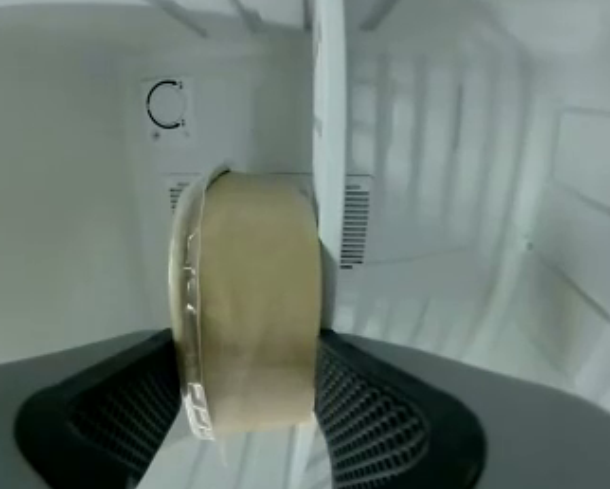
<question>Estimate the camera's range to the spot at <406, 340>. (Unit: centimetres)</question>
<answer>~32.6 cm.</answer>
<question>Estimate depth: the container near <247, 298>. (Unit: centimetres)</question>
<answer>~8.8 cm.</answer>
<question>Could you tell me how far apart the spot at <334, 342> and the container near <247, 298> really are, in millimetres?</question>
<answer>~31 mm.</answer>
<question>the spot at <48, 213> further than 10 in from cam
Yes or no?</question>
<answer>No.</answer>
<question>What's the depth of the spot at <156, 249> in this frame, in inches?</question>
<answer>~11.0 in.</answer>
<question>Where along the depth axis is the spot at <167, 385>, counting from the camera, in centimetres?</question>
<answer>~8.7 cm.</answer>
